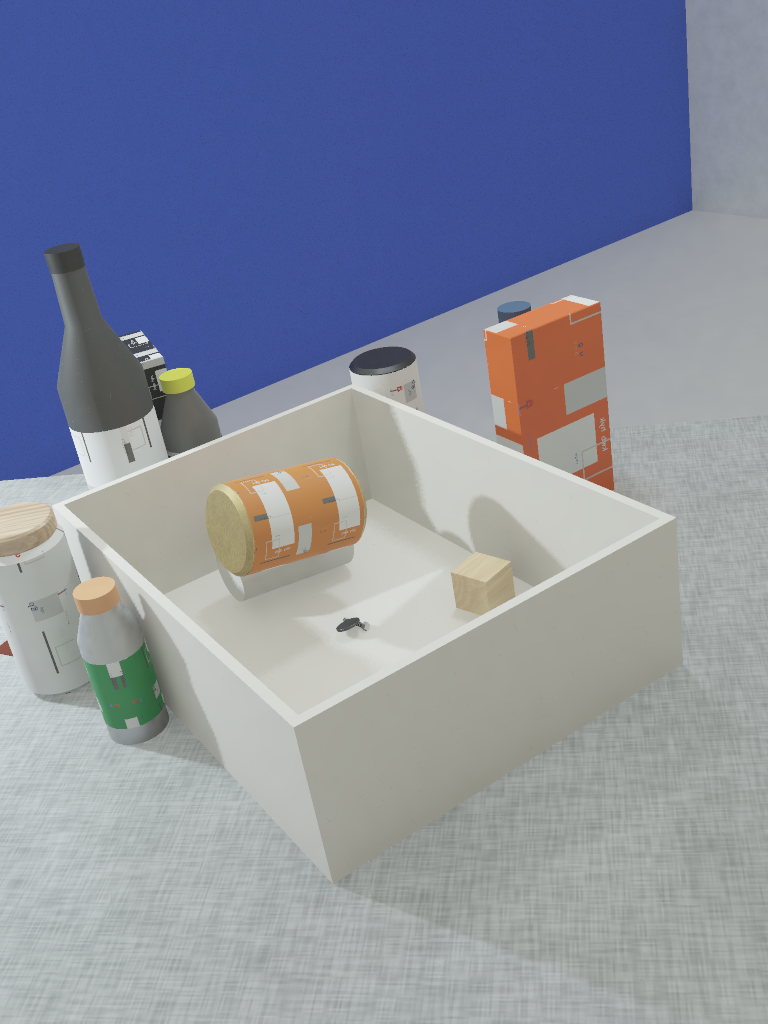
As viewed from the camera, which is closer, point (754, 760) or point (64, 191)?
point (754, 760)

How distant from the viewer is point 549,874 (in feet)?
2.170

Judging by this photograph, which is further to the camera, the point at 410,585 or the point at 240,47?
the point at 240,47

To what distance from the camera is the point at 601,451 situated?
1026mm

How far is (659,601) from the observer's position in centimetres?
77.4

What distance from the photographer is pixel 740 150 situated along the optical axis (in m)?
4.558

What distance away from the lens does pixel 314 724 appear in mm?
633

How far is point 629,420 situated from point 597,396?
2.206 metres

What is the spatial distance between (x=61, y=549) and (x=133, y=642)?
0.363 feet

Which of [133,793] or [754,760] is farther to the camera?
[133,793]

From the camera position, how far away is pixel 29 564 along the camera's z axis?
0.844 meters

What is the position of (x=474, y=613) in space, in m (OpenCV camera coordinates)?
(0.072, 0.081, 0.905)

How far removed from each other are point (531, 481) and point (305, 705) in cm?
24.0

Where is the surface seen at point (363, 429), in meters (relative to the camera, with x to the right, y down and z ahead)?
(-0.019, -0.077, 1.067)

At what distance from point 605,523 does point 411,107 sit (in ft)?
10.970

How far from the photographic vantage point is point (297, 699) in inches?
33.19

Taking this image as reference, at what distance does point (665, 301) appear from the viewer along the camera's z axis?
154.85 inches
